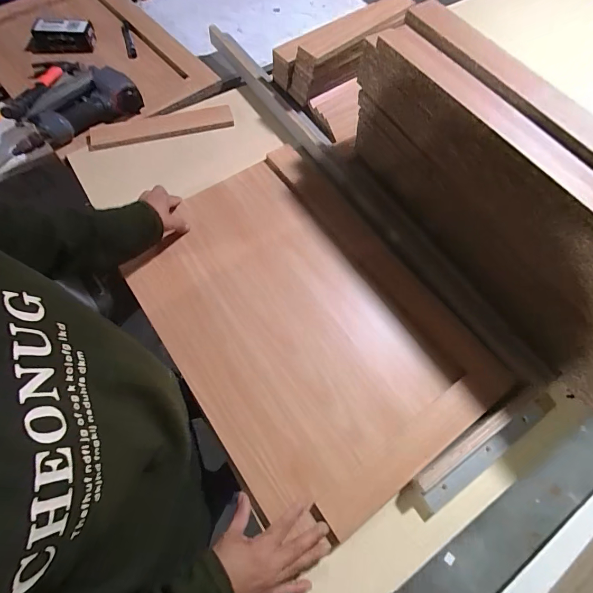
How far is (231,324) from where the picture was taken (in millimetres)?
574

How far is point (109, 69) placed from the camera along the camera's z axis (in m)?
0.75

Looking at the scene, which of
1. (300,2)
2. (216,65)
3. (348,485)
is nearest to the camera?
(348,485)

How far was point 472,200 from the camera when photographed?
0.54 m

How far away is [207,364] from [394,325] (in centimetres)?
30.1

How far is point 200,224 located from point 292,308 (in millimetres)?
226

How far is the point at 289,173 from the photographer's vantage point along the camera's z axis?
2.237 ft

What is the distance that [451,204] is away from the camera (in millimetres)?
584

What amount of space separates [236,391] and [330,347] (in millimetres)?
158

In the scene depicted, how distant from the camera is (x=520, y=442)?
50.6cm

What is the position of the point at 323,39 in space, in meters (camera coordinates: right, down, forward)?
(0.052, -0.497, 0.692)

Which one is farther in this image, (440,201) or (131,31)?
(131,31)

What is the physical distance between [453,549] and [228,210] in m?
1.29

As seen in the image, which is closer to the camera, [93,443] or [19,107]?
[93,443]

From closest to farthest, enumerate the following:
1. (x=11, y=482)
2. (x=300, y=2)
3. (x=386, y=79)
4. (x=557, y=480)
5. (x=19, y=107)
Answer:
(x=11, y=482), (x=386, y=79), (x=19, y=107), (x=300, y=2), (x=557, y=480)

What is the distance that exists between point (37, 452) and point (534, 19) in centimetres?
156.1

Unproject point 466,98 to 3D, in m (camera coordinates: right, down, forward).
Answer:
(0.225, -0.262, 0.473)

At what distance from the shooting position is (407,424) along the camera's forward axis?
1.648ft

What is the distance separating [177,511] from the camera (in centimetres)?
42.4

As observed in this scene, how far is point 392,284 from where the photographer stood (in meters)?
0.61

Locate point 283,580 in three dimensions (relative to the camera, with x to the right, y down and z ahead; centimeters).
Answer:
(-1.6, 33.0, 41.6)

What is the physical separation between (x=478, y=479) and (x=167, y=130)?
0.82m

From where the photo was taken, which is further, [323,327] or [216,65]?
[216,65]
